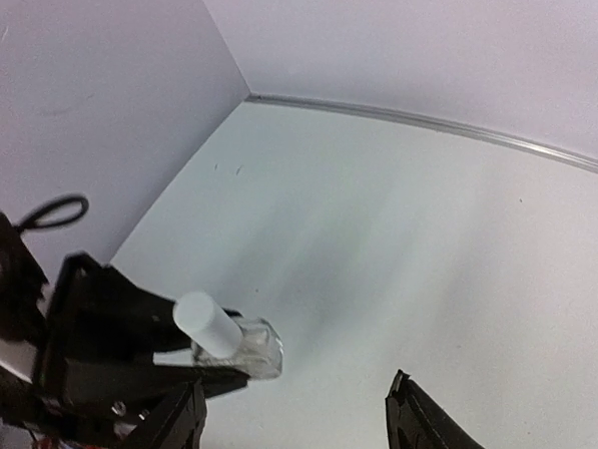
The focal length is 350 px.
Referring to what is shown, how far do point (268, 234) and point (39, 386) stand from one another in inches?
16.85

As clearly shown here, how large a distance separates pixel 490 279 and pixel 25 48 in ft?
2.54

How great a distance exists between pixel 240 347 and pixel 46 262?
605 mm

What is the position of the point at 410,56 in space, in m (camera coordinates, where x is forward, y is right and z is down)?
(0.502, 0.183, -0.275)

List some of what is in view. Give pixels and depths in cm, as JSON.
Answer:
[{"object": "bottle", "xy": [229, 339], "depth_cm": 12.8}]

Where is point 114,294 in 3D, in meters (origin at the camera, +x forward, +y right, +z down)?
(0.150, -0.090, 0.034)

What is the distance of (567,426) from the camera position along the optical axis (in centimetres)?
25.1

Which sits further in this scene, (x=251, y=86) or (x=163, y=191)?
(x=251, y=86)

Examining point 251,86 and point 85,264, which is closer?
point 85,264

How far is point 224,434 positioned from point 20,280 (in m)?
0.36

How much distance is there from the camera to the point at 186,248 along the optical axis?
57.6 centimetres

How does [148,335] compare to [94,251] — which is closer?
[148,335]

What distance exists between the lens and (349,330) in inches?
16.09

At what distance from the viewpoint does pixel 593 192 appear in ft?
1.25

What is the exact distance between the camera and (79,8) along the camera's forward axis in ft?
1.44

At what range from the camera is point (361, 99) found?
646 mm

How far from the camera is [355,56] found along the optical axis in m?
0.57

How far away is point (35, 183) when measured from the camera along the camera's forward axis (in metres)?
0.48
